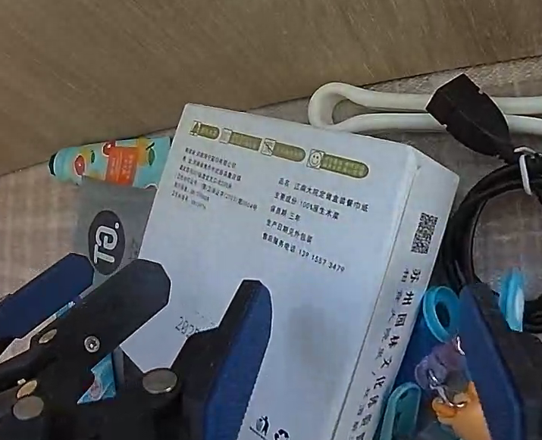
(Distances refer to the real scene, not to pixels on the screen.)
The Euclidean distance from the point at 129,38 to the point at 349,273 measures 13.0 centimetres.
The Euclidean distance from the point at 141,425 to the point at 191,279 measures 11.3 centimetres.
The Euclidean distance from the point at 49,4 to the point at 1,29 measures 4.1 centimetres.
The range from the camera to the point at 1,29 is 17.9 centimetres.
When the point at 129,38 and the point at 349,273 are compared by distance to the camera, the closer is the point at 349,273.
